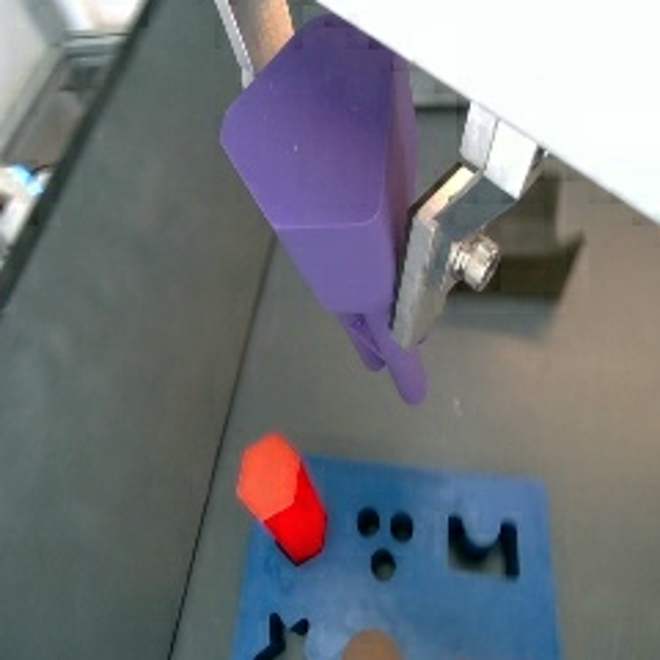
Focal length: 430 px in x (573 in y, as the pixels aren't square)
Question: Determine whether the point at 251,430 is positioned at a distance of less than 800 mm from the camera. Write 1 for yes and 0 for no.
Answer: 1

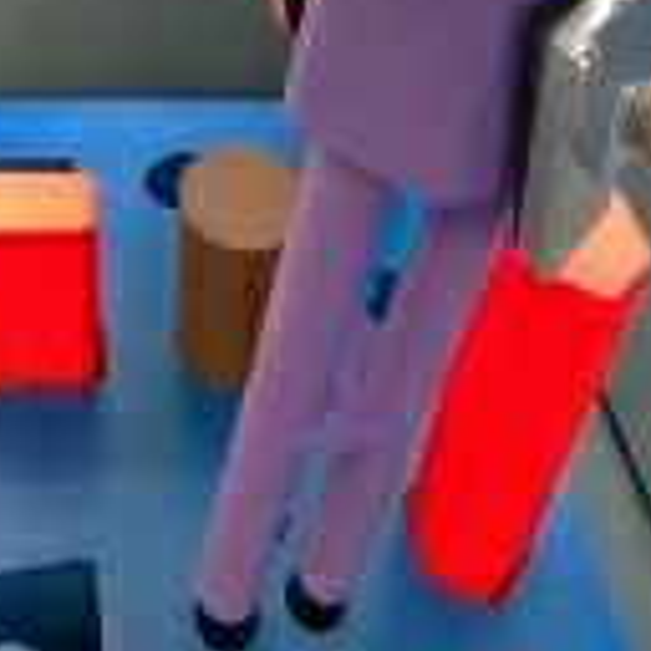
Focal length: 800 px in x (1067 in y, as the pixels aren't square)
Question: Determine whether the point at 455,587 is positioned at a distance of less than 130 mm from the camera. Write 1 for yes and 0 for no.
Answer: 0

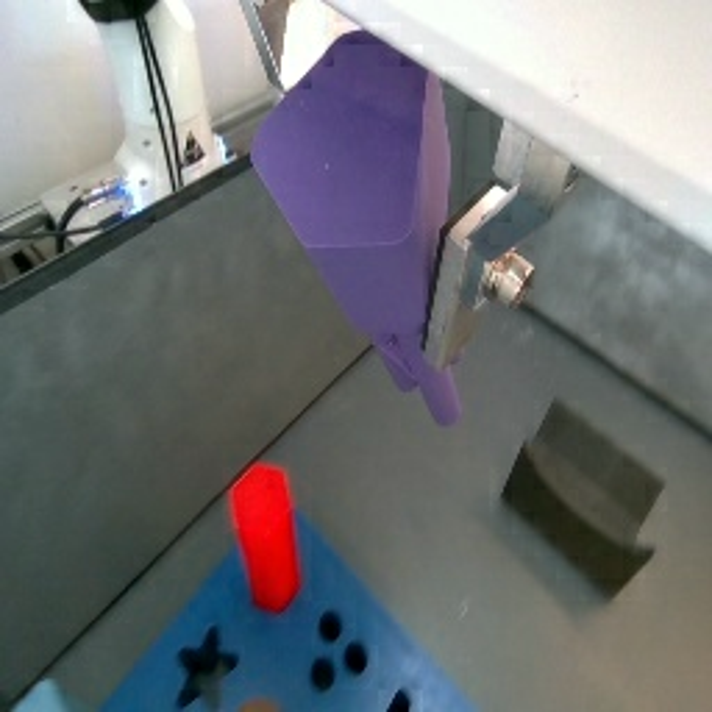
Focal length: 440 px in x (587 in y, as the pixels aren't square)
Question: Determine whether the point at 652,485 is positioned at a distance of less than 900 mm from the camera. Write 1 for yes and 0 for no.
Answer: 1

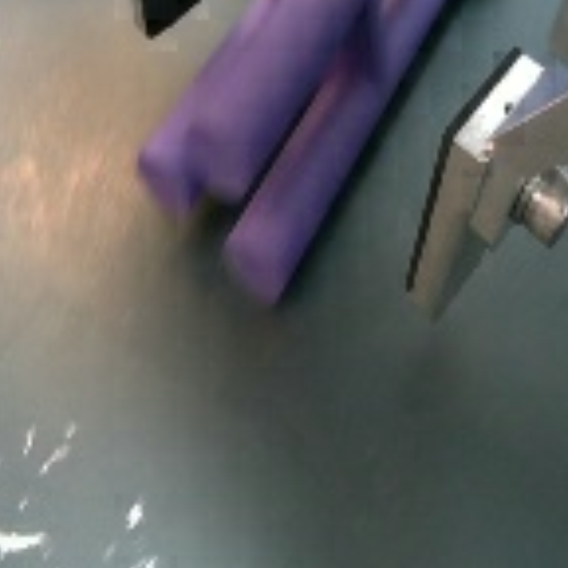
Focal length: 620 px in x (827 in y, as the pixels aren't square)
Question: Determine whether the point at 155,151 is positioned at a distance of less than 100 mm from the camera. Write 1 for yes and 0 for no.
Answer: 0

